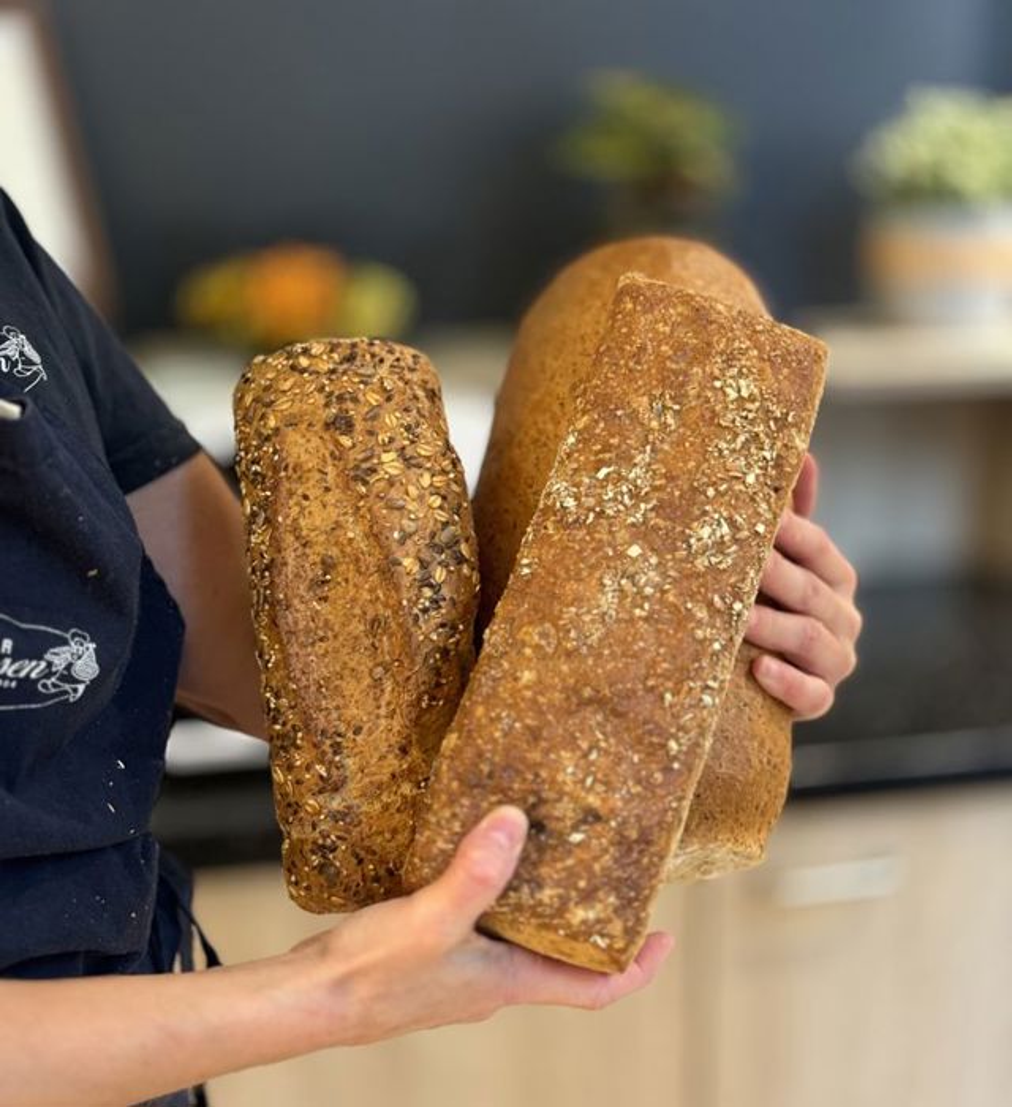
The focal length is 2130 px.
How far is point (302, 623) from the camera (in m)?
0.860
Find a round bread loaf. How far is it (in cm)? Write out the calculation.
Position in the image: (525, 475)
Edges: (558, 275), (729, 868)
Span in the image = √((729 − 558)² + (868 − 275)²) = 617 px
Physical span ≈ 27.3 cm
Depth = focal length × physical span / span in the image = 2130 × 27.3 / 617 = 94.2 cm
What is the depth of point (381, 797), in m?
0.853
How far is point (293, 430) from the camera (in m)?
0.877
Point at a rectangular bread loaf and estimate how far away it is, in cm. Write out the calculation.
Position in the image: (623, 617)
Edges: (524, 944), (723, 304)
Span in the image = √((723 − 524)² + (944 − 304)²) = 670 px
Physical span ≈ 25.7 cm
Depth = focal length × physical span / span in the image = 2130 × 25.7 / 670 = 81.7 cm
